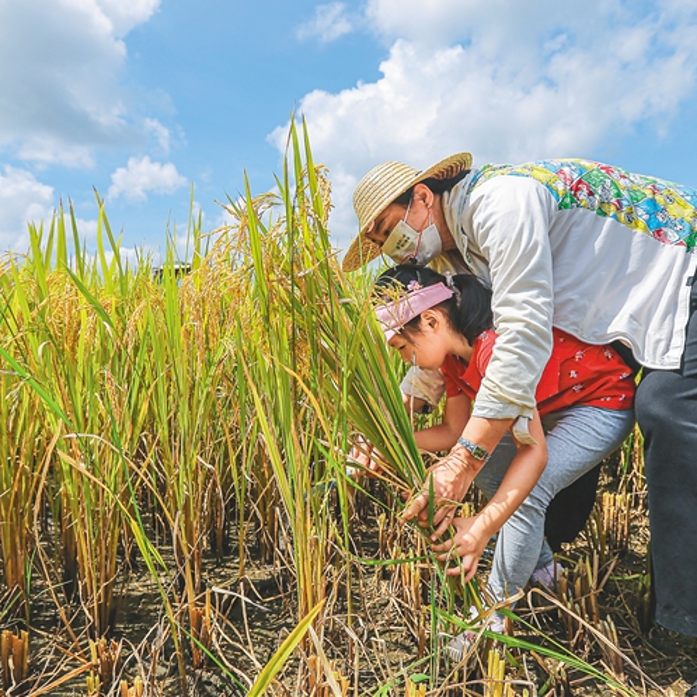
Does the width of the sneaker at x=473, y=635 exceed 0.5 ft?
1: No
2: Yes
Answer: 1
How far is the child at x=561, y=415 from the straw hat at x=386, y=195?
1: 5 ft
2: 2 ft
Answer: 2
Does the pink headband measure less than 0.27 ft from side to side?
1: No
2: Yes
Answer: 2
